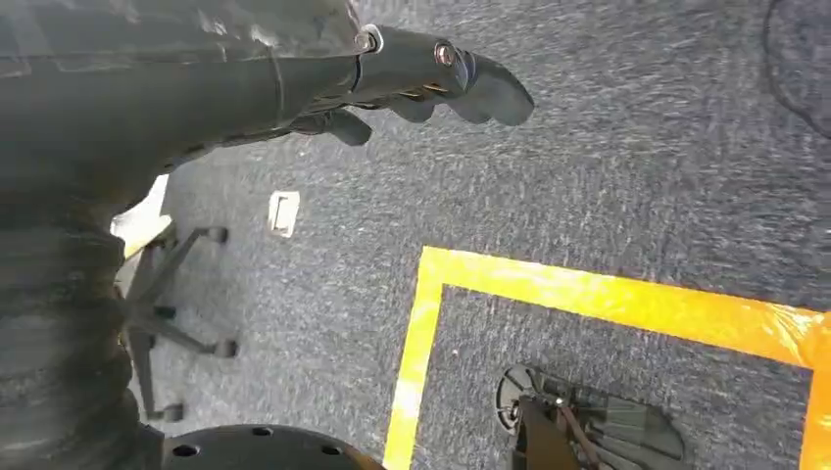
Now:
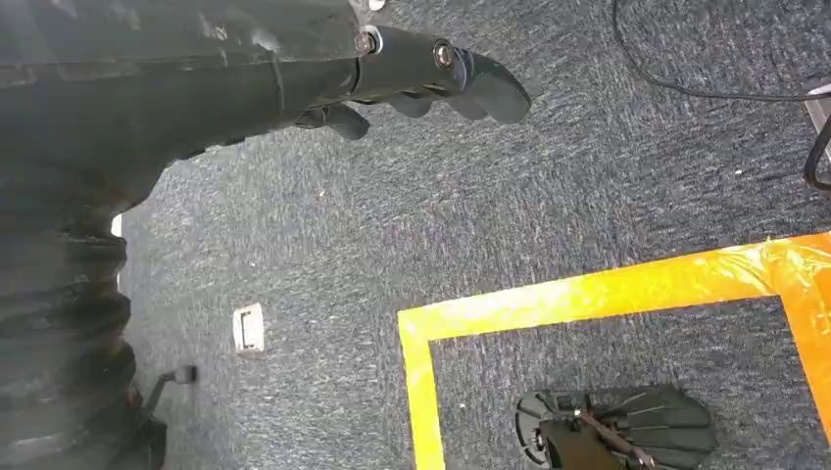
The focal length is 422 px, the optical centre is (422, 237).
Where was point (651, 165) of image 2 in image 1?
[736, 192]
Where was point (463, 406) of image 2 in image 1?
[455, 353]
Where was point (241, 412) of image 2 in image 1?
[258, 284]
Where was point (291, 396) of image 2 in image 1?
[304, 286]
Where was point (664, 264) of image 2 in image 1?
[704, 297]
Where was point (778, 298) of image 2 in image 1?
[810, 372]
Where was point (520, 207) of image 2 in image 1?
[579, 187]
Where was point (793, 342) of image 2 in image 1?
[803, 418]
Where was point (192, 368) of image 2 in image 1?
[225, 231]
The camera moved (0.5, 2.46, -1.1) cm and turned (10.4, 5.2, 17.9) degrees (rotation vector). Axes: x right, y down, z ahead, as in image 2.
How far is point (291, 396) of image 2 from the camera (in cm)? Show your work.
Same point in image 1: (304, 286)
Lens distortion: small
Corrected for the turn = (304, 286) rotated by (-10.4, -5.2, -17.9) degrees = (290, 411)
Parallax in y = 411 - 396 = 15 px
Pixels from centre = 411 - 237 = 174 px
Depth = (focal length * move down - pixels from centre * move ahead) / parallax = (422 * 2.46 - 174 * (-1.1)) / 15 = (1038.12 - (-191.4)) / 15 = 1229.52 / 15 = 82.0 cm
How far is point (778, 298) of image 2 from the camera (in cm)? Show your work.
Same point in image 1: (810, 372)
Lens distortion: small
Corrected for the turn = (810, 372) rotated by (-10.4, -5.2, -17.9) degrees = (794, 326)
Parallax in y = 326 - 298 = 28 px
Pixels from centre = 326 - 237 = 89 px
Depth = (focal length * move down - pixels from centre * move ahead) / parallax = (422 * 2.46 - 89 * (-1.1)) / 28 = (1038.12 - (-97.9)) / 28 = 1136.02 / 28 = 40.6 cm
